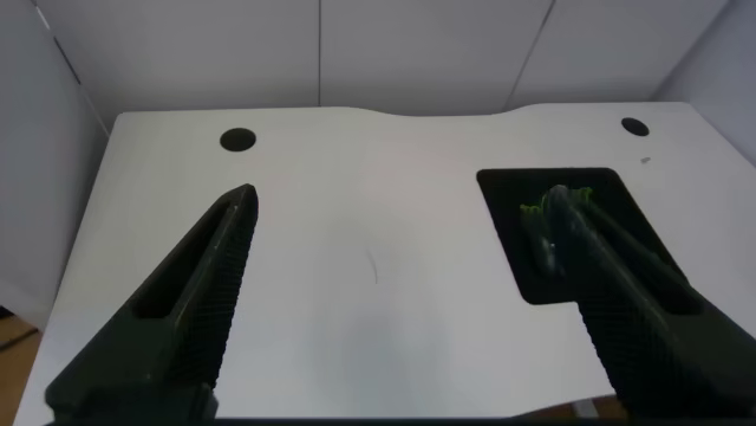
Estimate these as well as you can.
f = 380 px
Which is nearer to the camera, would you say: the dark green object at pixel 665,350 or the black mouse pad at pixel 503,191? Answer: The dark green object
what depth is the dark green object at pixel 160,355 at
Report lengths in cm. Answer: Around 6.6 centimetres
